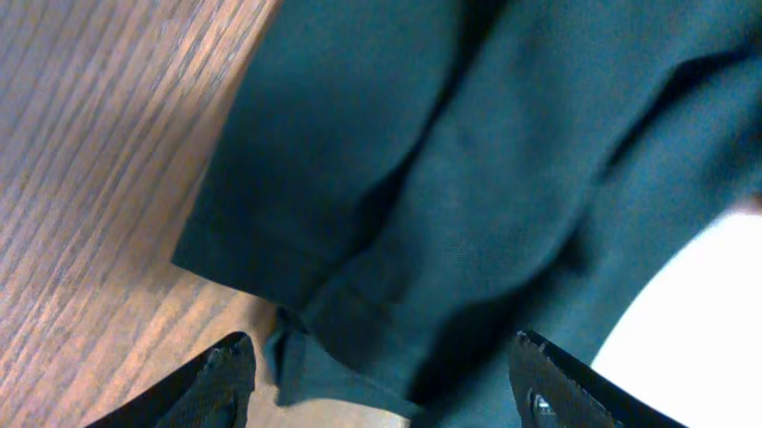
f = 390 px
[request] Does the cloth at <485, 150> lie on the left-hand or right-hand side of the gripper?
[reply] right
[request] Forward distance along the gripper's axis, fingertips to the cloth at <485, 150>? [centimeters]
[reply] approximately 6.8cm
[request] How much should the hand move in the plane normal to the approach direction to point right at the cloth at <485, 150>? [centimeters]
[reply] right: 3.8cm, then up: 3.1cm
